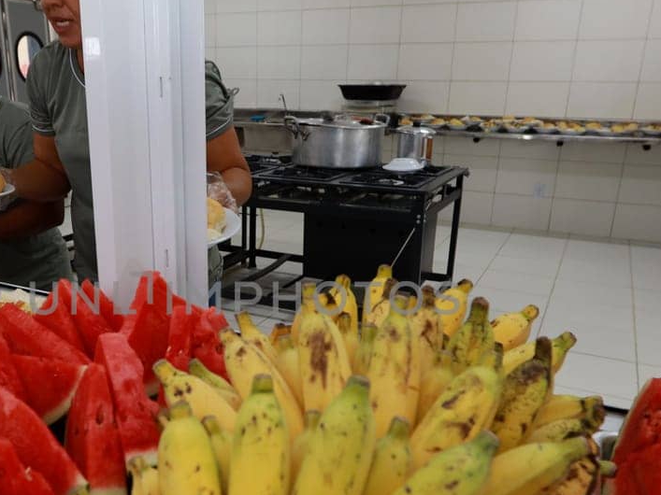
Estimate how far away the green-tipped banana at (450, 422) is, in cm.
66.3
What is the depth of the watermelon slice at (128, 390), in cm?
81.2
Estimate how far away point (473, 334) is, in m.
0.873
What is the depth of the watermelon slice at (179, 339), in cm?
97.5
